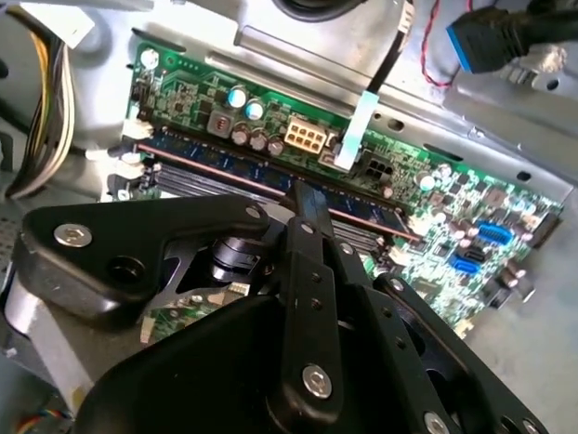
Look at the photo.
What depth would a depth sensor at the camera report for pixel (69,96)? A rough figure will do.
18 centimeters

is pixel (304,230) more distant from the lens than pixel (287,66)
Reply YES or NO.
NO

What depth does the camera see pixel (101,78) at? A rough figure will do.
18 centimeters

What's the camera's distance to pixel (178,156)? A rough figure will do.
16 centimeters

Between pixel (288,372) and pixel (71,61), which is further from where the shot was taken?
pixel (71,61)

